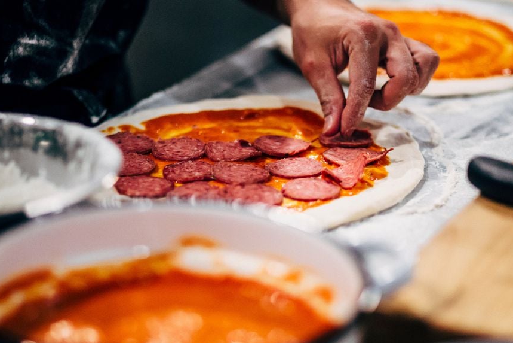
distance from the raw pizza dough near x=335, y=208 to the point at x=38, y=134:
279 mm
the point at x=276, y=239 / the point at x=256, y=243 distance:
16 mm
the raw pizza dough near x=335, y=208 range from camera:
895 mm
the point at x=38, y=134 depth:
782 mm
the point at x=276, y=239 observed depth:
660 mm
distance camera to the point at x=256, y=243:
669 mm
